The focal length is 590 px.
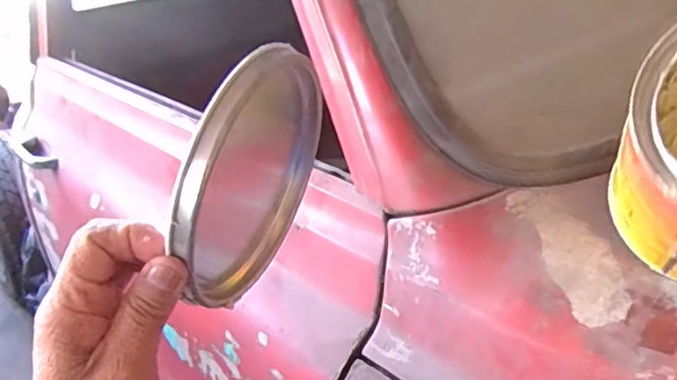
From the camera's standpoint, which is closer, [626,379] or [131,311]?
[131,311]

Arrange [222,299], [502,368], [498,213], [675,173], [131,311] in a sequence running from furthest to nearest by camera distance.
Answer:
1. [498,213]
2. [502,368]
3. [675,173]
4. [222,299]
5. [131,311]

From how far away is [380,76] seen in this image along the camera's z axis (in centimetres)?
58.4

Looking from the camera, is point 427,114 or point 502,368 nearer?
point 502,368

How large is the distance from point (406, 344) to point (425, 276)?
0.071m

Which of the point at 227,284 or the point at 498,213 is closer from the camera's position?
the point at 227,284

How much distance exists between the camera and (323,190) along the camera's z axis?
0.631 m

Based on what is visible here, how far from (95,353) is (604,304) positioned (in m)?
0.394

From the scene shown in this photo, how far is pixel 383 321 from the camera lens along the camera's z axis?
22.72 inches

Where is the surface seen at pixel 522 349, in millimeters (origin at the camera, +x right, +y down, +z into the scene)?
(147, 130, 485)

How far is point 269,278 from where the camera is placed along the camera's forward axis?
2.170 ft

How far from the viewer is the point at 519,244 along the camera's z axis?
0.526 m

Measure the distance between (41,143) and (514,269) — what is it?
999 mm

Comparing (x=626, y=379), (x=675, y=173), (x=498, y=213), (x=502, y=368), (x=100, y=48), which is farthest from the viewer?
(x=100, y=48)

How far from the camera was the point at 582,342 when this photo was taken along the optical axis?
461mm

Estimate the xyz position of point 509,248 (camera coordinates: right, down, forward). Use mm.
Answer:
(146, 52, 524)

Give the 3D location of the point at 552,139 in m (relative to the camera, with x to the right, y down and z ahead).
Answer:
(0.208, -0.049, 0.605)

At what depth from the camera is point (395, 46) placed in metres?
0.582

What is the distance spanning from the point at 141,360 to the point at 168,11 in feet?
4.711

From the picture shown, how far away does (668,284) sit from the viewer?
49.1cm

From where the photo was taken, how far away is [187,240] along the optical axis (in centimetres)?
26.8

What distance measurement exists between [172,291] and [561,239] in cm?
37.4

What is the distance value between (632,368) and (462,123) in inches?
10.21
